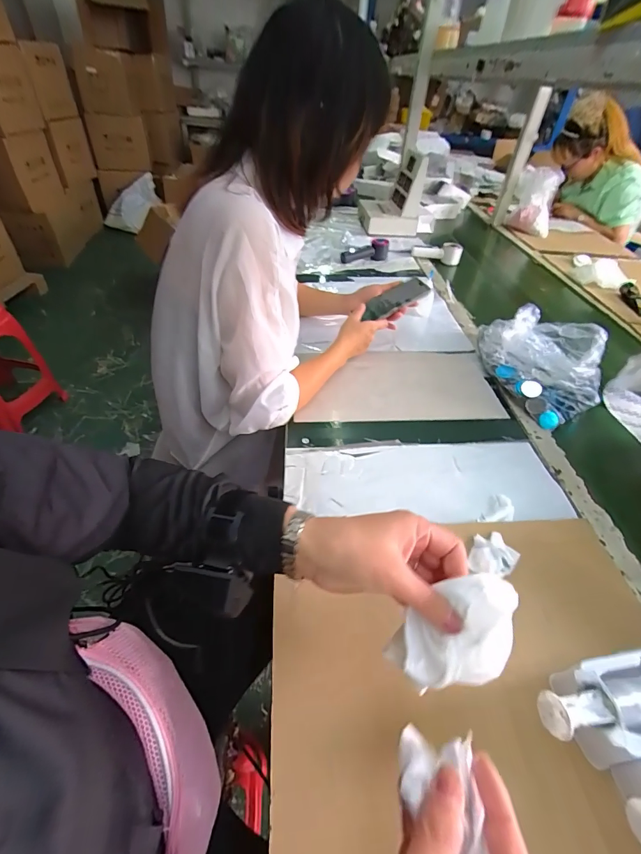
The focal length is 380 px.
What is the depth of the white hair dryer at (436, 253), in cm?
122.2
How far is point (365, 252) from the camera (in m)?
1.156
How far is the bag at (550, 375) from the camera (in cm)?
71.4
